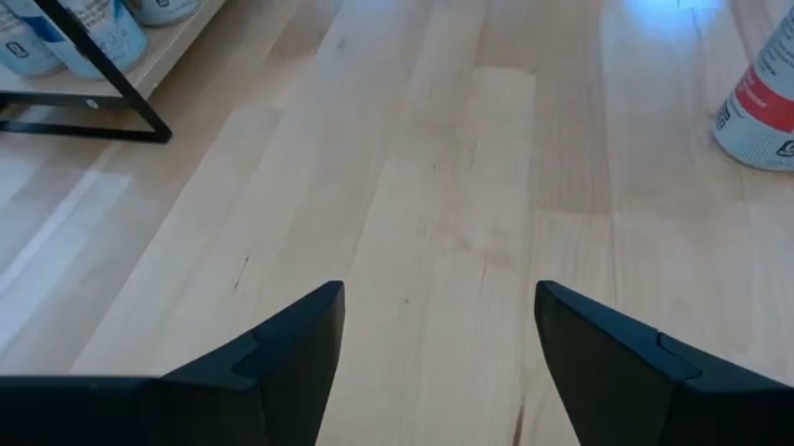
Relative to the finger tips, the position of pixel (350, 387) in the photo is lower.
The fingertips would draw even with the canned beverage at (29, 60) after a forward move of 213 millimetres.
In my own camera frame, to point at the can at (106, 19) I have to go up.
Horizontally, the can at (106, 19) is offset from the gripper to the left.
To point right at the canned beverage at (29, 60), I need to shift 278 millimetres left and 71 millimetres up.
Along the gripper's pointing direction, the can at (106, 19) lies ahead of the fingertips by 198 millimetres.
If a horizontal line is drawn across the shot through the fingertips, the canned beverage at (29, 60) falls above it.
